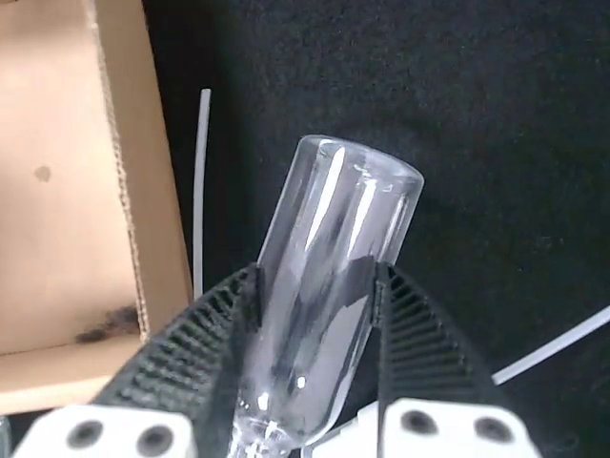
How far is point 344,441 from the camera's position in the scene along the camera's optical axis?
5.85 inches

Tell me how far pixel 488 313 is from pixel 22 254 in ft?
0.588

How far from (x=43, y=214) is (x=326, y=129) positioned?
4.53 inches

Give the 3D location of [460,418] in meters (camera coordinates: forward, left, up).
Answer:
(0.076, -0.028, -0.034)

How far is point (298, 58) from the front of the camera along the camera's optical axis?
162 millimetres

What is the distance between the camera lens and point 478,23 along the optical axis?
15.7 cm

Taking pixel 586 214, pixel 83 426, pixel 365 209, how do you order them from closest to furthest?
pixel 83 426, pixel 365 209, pixel 586 214

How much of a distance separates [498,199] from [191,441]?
131 mm

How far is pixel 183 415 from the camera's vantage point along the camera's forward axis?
0.265 feet

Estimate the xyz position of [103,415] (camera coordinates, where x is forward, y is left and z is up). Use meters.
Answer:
(0.077, 0.035, -0.034)

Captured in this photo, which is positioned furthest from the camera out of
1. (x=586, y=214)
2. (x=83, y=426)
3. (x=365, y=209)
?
(x=586, y=214)

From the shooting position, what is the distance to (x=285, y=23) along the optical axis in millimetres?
162

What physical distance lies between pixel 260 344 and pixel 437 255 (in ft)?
0.242

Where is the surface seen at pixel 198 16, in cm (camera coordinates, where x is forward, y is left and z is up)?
(16.6, 3.9, 7.9)

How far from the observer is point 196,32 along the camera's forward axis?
0.166 meters

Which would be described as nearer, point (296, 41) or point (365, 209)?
point (365, 209)

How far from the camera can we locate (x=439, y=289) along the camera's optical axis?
0.522 ft

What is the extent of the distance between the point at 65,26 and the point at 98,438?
160 mm

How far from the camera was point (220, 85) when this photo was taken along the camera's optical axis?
0.542ft

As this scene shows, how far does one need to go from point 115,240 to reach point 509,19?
0.547 ft

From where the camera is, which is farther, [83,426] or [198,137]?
[198,137]

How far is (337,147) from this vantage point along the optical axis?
4.84 inches
